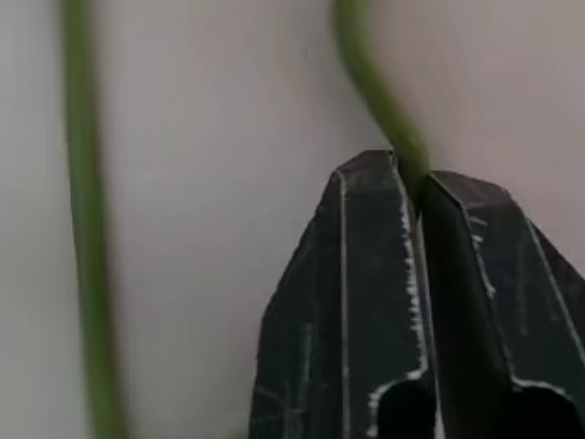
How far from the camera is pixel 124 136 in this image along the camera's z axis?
0.108 meters

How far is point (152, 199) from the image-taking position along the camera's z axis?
0.109 metres

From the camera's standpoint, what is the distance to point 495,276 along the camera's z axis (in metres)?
0.069

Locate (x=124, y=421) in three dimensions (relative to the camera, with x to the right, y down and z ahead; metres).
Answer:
(-0.025, 0.030, 0.116)

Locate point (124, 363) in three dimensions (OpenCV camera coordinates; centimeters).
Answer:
(-2.4, 2.1, 11.4)

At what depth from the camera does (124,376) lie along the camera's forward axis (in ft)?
0.376

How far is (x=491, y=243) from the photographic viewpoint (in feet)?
0.236

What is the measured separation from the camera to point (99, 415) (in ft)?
0.380

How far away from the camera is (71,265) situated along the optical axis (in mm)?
112

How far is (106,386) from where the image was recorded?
0.115 meters

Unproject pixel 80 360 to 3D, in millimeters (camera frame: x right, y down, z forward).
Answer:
(-31, 20, 114)

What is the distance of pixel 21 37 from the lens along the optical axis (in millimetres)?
107

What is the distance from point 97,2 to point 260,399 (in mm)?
68
